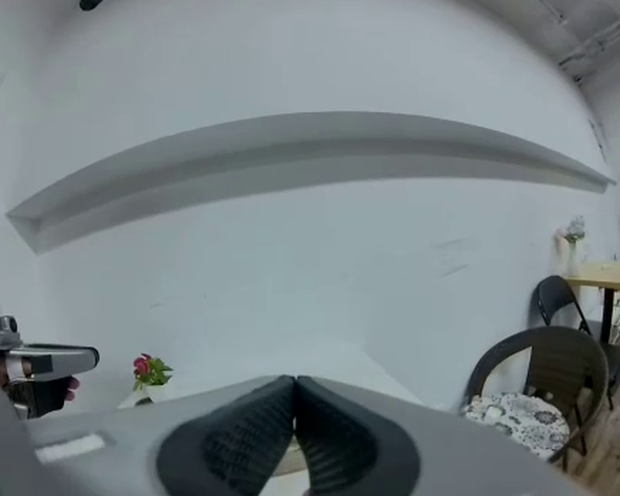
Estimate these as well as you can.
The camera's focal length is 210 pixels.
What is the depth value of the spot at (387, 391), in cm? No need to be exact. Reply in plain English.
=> The spot at (387, 391) sits about 42 cm away.
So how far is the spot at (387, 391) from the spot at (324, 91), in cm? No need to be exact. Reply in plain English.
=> The distance is about 81 cm.
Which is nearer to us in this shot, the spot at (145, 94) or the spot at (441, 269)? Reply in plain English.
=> The spot at (145, 94) is in front.
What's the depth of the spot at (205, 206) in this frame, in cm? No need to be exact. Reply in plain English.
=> It's 63 cm away.
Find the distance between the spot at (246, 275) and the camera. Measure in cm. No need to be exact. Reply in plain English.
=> It's about 63 cm away.
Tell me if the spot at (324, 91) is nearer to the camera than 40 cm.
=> Nope
